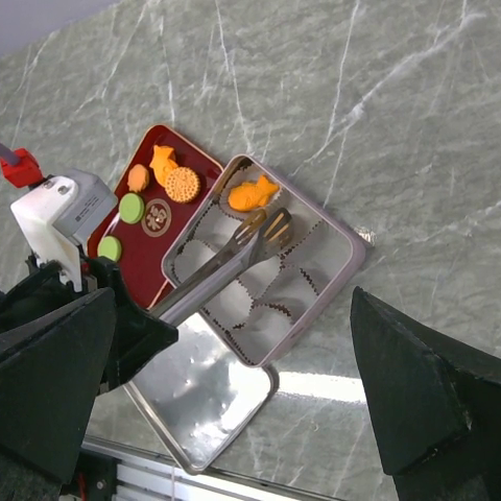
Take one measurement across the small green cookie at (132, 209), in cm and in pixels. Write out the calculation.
Actual span ≈ 4.5 cm
Opposite edges: (132, 193), (132, 223)
Span in the image = 223 - 193 = 30 px
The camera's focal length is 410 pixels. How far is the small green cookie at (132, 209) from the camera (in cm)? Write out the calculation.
Depth = focal length · actual span / span in the image = 410 · 4.5 / 30 = 61.5 cm
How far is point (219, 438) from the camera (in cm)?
52.2
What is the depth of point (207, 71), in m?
0.574
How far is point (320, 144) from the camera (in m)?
0.485
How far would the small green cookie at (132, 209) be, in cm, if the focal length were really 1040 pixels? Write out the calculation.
Depth = focal length · actual span / span in the image = 1040 · 4.5 / 30 = 156.0 cm
